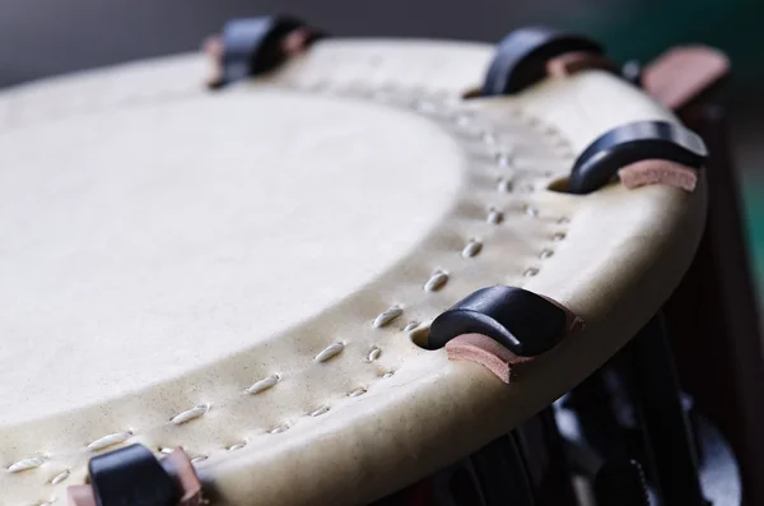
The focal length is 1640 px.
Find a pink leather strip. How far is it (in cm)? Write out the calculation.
Location: (497, 351)
Opposite edges: (450, 360), (583, 325)
Apparent size = √((583 - 450)² + (360 - 325)²) = 138 px
True size ≈ 3.6 cm
Distance from the camera = focal length × true size / apparent size = 1640 × 3.6 / 138 = 42.8 cm
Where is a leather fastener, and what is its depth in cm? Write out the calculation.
Location: (502, 328)
Opposite edges: (428, 337), (581, 320)
Apparent size = √((581 - 428)² + (337 - 320)²) = 154 px
True size ≈ 4.1 cm
Distance from the camera = focal length × true size / apparent size = 1640 × 4.1 / 154 = 43.7 cm
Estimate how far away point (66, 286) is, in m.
0.52
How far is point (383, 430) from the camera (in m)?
0.41
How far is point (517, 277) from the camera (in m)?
0.49
